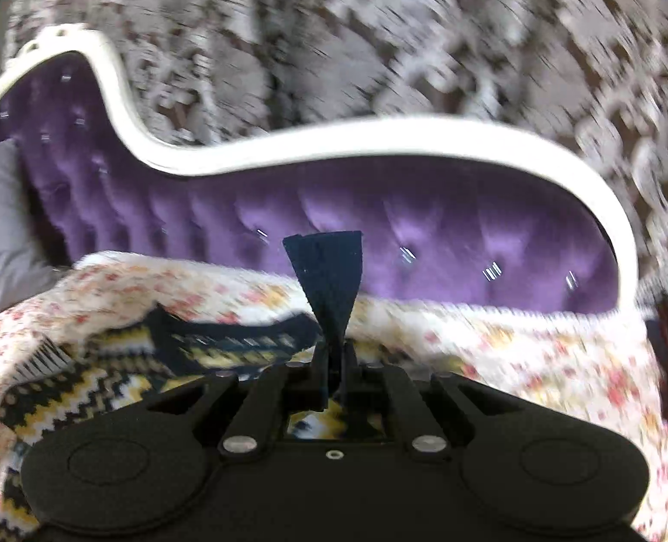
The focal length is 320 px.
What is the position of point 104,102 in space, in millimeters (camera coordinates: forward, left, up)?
(416, 420, 313)

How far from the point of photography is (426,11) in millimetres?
227

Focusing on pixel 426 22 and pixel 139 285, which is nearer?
pixel 426 22

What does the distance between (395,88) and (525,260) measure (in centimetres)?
22.9

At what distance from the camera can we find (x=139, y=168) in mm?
449

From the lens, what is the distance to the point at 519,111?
0.288 m

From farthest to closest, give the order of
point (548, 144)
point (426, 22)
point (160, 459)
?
point (548, 144)
point (426, 22)
point (160, 459)

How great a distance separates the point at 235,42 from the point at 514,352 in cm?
47.3

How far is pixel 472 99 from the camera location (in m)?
0.305

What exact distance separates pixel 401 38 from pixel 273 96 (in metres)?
0.189

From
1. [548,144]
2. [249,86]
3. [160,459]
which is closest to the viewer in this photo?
[160,459]

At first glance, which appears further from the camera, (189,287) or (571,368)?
(189,287)

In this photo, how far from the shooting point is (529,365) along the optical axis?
251 millimetres

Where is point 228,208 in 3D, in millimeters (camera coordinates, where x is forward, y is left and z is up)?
(396, 137, 82)

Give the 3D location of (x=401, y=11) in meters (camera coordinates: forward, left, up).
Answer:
(0.235, -0.065, 0.256)

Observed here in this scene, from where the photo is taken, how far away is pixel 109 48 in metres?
0.381

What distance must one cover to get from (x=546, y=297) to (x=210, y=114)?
20.96 inches

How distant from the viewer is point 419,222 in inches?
12.40

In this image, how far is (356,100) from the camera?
1.075 feet

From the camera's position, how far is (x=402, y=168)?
0.315 m

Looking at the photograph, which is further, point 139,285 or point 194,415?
point 139,285

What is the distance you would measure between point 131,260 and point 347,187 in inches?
14.58

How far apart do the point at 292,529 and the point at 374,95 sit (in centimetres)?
36.8
